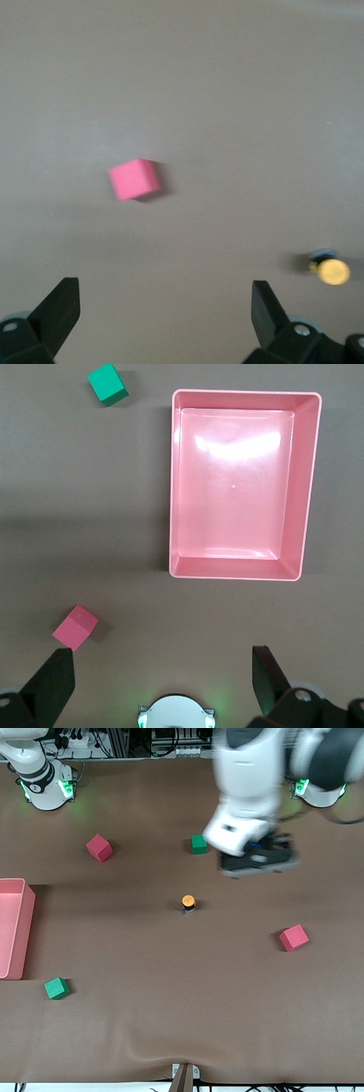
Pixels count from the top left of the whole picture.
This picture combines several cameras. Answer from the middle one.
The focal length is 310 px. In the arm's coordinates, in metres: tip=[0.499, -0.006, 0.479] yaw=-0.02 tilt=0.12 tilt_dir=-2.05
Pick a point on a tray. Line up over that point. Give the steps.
Tray: pixel (235, 574)
Spot straight below the gripper: (188, 518)
Error right in the picture ≈ 0.091 m
Error up in the picture ≈ -0.097 m
Picture right, in the arm's axes = (cos(yaw), sin(yaw)) = (cos(-0.02), sin(-0.02)) = (1.000, -0.020)
Picture up, in the arm's axes = (-sin(yaw), cos(yaw)) = (0.020, 1.000)
Move = error right * picture right + error up * picture up = 0.091 * (1.000, -0.020) + (-0.097) * (0.020, 1.000) = (0.089, -0.099) m
Goal = tip + move = (0.499, -0.006) + (0.089, -0.099) = (0.588, -0.105) m
Length of the move = sqrt(0.089^2 + (-0.099)^2) = 0.133 m
Lined up already (within 0.02 m)? 0.133 >= 0.02, so no
